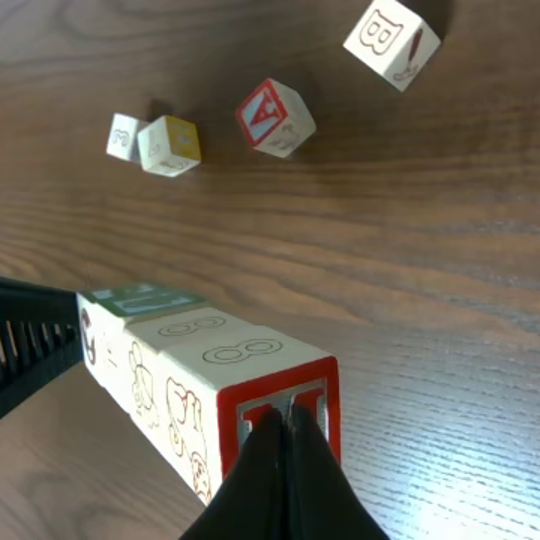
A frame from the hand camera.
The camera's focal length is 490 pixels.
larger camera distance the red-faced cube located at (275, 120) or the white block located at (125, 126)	the white block
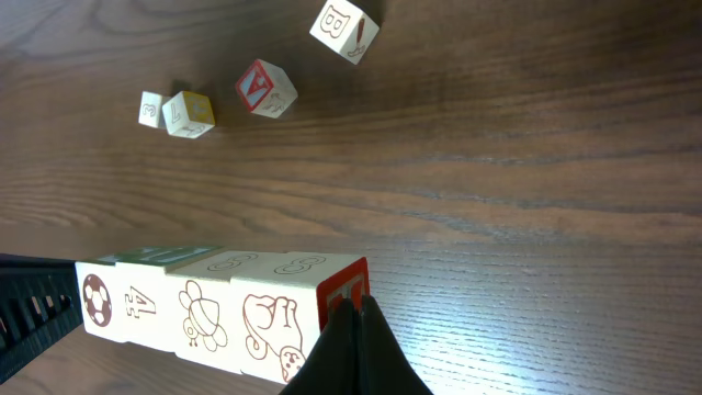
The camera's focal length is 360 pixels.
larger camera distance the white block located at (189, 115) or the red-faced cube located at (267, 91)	the white block
